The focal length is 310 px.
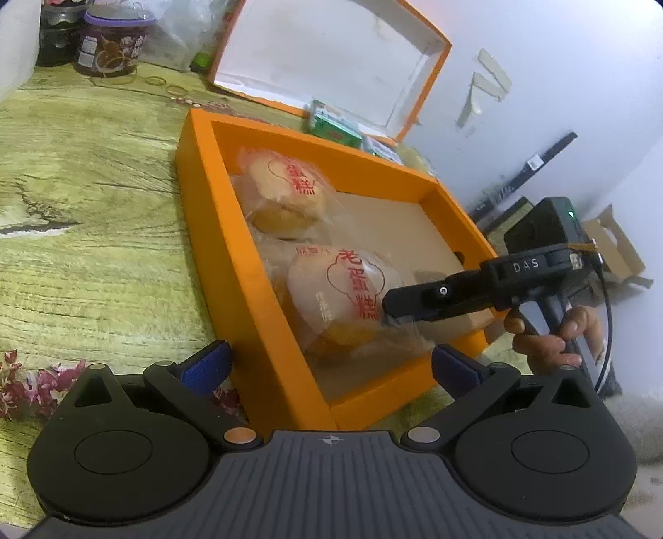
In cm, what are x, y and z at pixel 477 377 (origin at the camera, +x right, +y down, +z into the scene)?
(4.9, 3.5, 9.3)

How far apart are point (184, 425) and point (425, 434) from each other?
0.186 ft

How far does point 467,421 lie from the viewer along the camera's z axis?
0.215 ft

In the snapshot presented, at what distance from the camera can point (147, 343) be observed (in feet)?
0.484

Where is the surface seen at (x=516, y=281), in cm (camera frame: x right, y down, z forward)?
(11.6, 0.5, 17.1)

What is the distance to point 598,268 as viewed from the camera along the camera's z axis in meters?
0.184

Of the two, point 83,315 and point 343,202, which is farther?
point 343,202

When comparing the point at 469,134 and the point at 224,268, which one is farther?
the point at 469,134

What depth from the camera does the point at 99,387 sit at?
71 mm

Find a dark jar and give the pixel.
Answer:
(111, 45)

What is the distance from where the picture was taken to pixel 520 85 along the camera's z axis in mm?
626

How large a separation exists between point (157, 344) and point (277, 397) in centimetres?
7.9

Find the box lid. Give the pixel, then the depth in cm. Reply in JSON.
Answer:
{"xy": [331, 57], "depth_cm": 43.5}

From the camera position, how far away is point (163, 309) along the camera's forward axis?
16.5 centimetres

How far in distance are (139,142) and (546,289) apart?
1.222ft

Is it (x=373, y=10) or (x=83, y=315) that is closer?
(x=83, y=315)

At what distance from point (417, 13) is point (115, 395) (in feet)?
2.068

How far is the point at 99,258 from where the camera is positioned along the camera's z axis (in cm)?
15.5

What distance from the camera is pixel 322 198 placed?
25.2 cm

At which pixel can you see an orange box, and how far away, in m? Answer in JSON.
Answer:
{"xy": [248, 290], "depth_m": 0.142}

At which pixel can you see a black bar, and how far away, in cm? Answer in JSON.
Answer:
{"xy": [456, 290], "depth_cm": 18.9}
